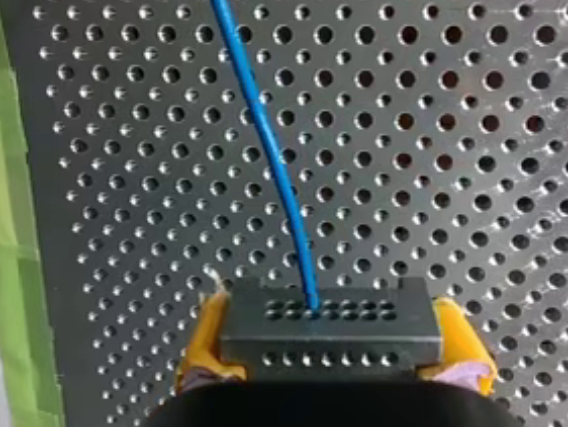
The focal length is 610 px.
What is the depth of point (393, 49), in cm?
28.7
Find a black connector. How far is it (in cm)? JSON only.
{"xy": [332, 320], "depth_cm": 11.2}
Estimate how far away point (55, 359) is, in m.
0.406
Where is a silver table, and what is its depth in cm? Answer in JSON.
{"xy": [546, 173], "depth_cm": 29.4}
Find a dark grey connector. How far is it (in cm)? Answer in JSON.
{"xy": [330, 351], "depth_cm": 10.9}
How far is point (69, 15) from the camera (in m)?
0.313
